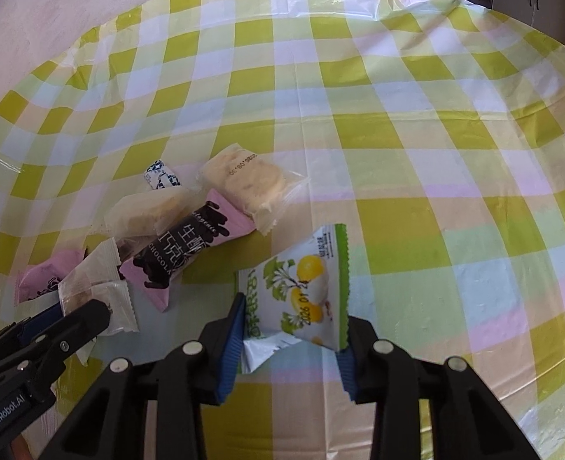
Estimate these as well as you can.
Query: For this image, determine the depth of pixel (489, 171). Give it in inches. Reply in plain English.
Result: 6.6 inches or so.
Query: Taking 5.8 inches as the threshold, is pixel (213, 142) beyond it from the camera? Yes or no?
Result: yes
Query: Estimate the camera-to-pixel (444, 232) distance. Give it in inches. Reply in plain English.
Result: I'd estimate 5.7 inches.
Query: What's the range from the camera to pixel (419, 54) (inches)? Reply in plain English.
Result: Approximately 9.4 inches.
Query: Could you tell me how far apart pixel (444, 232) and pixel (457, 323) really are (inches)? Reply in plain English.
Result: I'd say 2.4 inches.
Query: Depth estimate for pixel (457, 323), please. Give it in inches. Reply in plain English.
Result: Around 4.4 inches.
